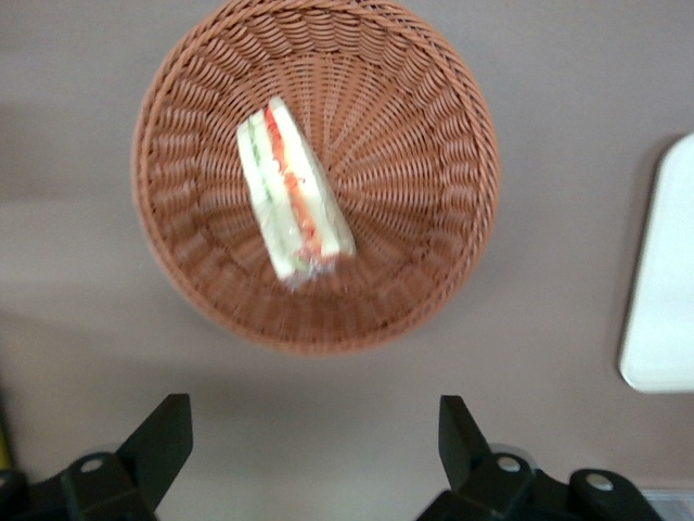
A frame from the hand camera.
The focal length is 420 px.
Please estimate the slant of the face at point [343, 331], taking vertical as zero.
34 degrees.

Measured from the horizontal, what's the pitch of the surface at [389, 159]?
4 degrees.

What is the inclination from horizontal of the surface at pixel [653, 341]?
0 degrees.

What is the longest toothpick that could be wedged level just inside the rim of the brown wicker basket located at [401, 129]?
11 inches.

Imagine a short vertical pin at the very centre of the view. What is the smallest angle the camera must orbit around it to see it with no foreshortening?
73 degrees.

